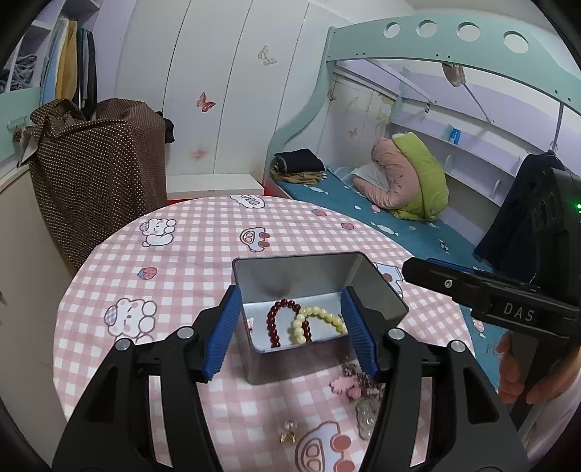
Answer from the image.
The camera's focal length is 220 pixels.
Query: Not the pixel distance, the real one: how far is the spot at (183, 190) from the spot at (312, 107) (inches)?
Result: 42in
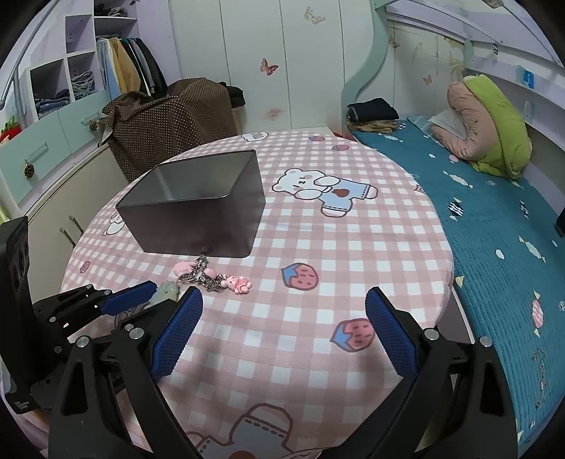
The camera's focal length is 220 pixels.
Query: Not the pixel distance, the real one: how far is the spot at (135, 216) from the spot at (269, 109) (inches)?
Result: 58in
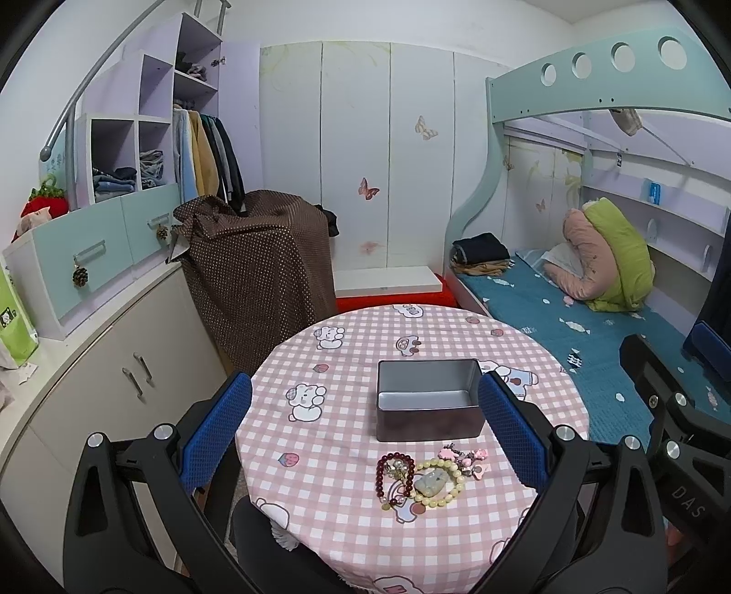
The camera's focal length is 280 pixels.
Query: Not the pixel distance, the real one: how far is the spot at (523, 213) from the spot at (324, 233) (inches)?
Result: 54in
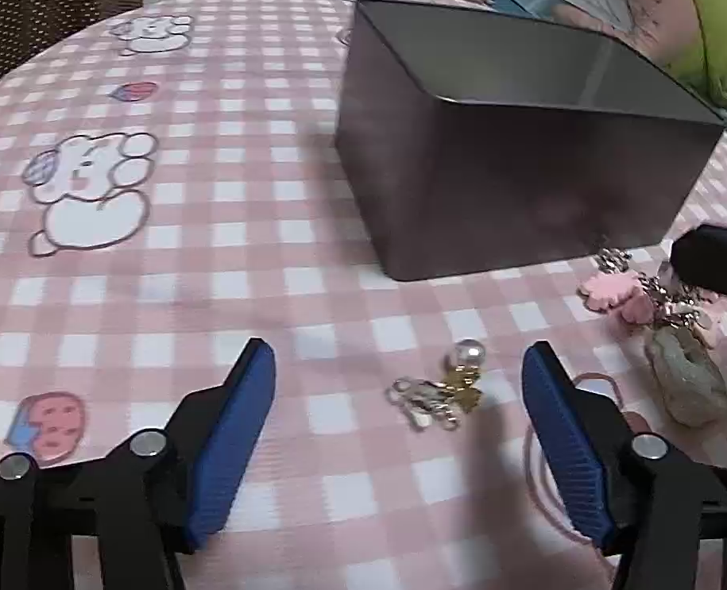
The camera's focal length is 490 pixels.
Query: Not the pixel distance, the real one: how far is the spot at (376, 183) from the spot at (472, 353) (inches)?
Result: 3in
